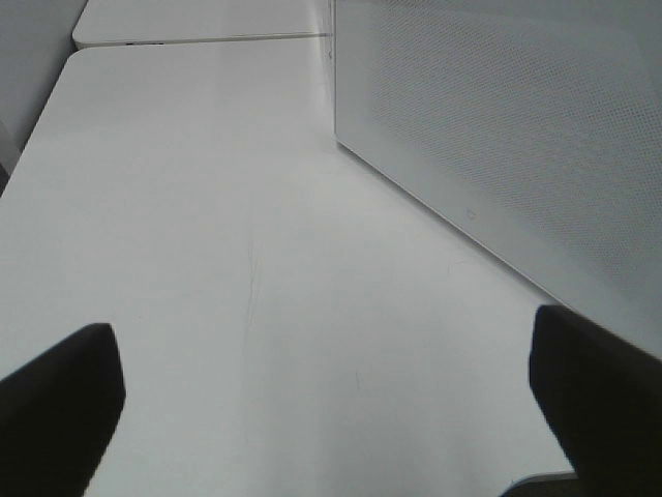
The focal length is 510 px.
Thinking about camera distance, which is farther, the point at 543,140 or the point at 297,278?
the point at 297,278

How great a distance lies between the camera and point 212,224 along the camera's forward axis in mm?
489

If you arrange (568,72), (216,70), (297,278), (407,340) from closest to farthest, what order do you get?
1. (568,72)
2. (407,340)
3. (297,278)
4. (216,70)

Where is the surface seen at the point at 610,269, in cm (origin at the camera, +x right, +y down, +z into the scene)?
(19.3, 3.0, 35.3)

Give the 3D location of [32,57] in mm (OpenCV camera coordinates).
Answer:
(-355, -201, 616)

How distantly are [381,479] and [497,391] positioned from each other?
0.11 m

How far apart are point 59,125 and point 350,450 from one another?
486 millimetres

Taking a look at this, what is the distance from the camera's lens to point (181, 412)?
0.37 m

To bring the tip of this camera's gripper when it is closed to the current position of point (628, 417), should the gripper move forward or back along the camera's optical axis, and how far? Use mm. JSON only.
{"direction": "back", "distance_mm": 33}

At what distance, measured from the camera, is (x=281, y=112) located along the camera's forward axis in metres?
0.59

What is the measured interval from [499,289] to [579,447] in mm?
342

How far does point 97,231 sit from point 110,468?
223 millimetres

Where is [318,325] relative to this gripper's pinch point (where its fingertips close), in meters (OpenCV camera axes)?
(-0.009, 0.050, 0.295)

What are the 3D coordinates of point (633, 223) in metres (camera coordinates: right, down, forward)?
(0.189, -0.002, 0.321)

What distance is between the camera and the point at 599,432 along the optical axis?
0.318 feet

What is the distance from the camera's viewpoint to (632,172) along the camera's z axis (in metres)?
0.30

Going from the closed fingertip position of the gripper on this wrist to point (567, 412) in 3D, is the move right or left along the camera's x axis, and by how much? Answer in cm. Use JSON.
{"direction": "right", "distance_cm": 5.0}

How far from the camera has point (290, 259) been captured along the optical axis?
46.0 centimetres

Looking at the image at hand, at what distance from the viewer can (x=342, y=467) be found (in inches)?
13.63

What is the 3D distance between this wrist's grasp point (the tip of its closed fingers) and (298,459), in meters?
0.26

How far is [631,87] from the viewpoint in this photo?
0.28 m

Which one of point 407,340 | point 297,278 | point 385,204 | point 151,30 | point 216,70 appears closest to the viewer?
point 407,340

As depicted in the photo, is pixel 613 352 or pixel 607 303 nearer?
pixel 613 352

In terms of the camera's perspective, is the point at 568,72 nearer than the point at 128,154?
Yes

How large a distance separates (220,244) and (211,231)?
0.066 ft

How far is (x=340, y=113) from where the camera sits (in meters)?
0.52

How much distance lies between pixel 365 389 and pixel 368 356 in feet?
0.09
